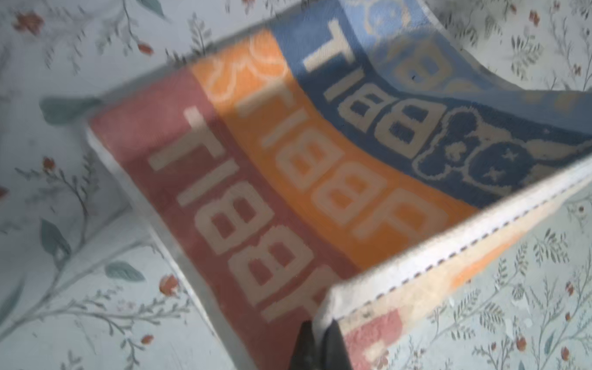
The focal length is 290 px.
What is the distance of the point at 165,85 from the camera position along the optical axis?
19.0 cm

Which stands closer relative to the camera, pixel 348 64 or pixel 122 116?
pixel 122 116

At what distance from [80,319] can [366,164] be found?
19.0cm

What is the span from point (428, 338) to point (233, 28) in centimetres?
27.3

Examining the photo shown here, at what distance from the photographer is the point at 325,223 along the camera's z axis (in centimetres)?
17.3

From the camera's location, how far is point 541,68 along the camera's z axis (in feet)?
0.977

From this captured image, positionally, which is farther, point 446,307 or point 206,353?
point 446,307

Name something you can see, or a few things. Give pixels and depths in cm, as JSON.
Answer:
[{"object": "towel", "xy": [307, 162], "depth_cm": 19.9}]

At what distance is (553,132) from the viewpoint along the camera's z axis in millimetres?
149

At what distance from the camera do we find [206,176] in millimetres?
191

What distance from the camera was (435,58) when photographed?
229 millimetres

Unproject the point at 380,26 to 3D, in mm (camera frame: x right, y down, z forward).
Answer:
(71, -123, 233)

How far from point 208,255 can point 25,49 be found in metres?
0.162

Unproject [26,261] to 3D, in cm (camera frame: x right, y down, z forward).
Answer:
(-15.0, 3.9, 17.8)

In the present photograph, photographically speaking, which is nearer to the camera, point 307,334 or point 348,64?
point 307,334

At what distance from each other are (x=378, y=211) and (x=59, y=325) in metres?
0.190

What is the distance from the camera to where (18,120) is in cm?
18.3

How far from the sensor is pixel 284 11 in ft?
0.755
